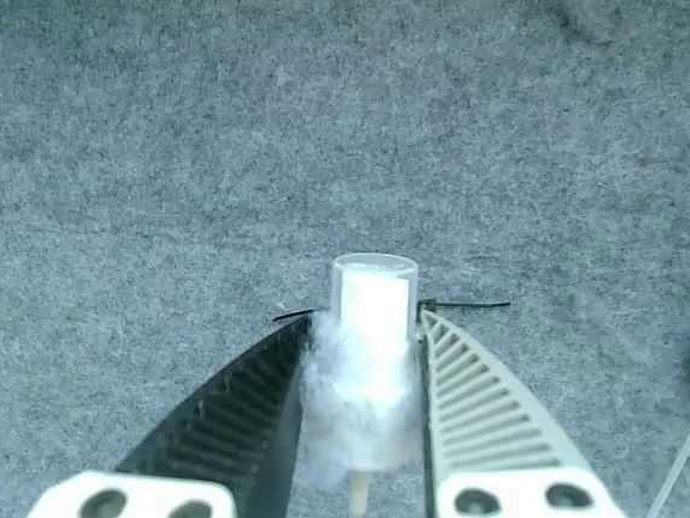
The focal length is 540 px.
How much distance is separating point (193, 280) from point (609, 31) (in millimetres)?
217

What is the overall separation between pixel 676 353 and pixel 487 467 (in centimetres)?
18.7

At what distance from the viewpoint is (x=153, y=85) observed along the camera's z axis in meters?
0.262

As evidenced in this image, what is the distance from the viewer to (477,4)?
229 millimetres

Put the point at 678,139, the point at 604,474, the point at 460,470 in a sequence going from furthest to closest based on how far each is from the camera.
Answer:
1. the point at 604,474
2. the point at 678,139
3. the point at 460,470

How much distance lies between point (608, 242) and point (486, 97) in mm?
81

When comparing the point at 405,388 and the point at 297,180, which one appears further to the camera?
the point at 297,180

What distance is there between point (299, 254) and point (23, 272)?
0.153 m

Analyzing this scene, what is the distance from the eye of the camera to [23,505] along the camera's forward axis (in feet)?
1.005

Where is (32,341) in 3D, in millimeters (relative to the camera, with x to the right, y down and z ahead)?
(-168, 44, 293)

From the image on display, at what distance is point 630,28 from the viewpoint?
21.9cm

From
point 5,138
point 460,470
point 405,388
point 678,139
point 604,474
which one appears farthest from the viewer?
point 5,138

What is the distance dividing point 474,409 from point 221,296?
189 millimetres

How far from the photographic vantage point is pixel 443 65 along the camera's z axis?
235mm

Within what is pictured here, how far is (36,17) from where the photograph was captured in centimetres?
27.0

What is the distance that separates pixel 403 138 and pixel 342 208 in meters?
0.042

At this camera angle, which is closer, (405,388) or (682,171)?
(405,388)

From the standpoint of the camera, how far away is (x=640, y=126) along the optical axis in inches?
8.75

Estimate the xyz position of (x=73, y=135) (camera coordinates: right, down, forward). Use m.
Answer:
(-0.137, -0.062, 0.273)

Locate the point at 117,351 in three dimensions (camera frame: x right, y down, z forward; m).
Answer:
(-0.118, 0.048, 0.284)

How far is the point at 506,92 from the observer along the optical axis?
23.1 cm

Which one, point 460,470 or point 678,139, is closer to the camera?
point 460,470

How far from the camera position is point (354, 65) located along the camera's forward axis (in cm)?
24.2
